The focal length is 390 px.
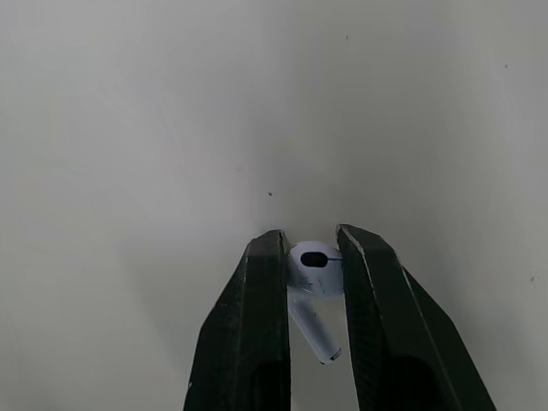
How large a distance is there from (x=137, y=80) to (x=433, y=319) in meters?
0.084

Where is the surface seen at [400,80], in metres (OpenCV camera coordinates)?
(0.030, -0.029, 0.089)

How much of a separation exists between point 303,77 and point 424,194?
4.2 centimetres

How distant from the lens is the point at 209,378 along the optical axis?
0.061 m

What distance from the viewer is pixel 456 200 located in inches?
3.78

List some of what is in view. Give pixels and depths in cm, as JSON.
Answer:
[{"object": "gripped earbud", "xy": [317, 270], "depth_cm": 9.2}]

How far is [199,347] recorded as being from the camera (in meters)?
0.066

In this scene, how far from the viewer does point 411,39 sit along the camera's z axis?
0.086 meters

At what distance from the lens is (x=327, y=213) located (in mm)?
99

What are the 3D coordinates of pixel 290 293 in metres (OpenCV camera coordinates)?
(0.004, 0.022, 0.095)

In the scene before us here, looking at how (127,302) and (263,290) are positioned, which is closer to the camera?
(263,290)

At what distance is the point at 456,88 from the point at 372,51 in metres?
0.022

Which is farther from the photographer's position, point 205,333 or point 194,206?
point 194,206

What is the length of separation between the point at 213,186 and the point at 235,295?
3.6cm

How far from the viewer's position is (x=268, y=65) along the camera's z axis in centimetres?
9.0

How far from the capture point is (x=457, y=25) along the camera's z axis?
0.085m

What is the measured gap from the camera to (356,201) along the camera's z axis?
0.321 feet
